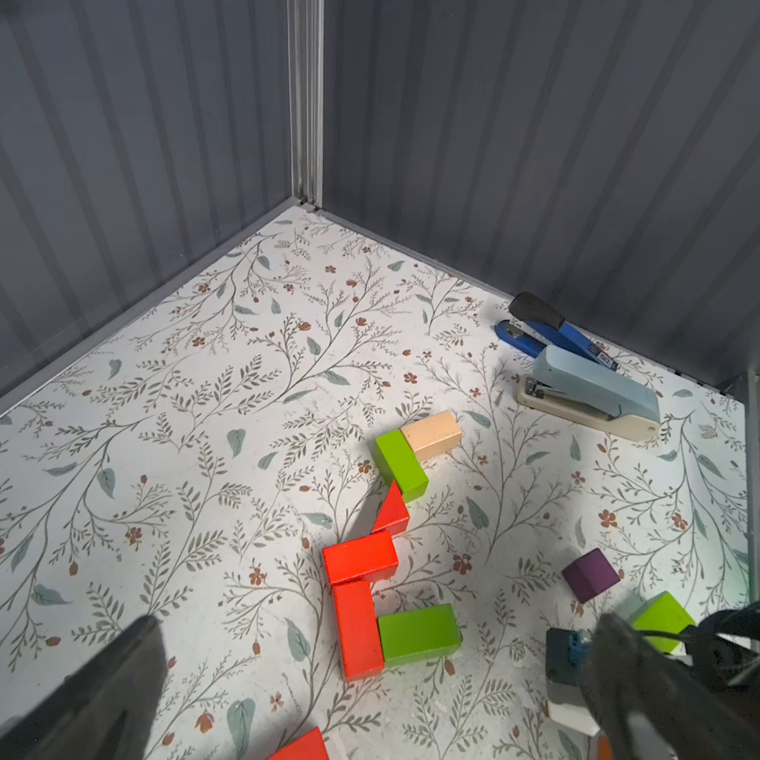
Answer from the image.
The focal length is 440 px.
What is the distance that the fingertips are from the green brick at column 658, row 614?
37.3 centimetres

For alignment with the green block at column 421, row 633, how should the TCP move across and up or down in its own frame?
right by 3.5 centimetres / down by 21.8 centimetres

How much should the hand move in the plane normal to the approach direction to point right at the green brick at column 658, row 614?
right by 23.3 centimetres / down by 22.9 centimetres

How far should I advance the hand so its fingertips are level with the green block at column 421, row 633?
15.5 centimetres

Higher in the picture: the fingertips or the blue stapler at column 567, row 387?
the blue stapler at column 567, row 387

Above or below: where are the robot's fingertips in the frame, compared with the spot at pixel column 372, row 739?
above

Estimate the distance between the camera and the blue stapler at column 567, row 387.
48.3 centimetres

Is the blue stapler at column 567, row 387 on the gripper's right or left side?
right

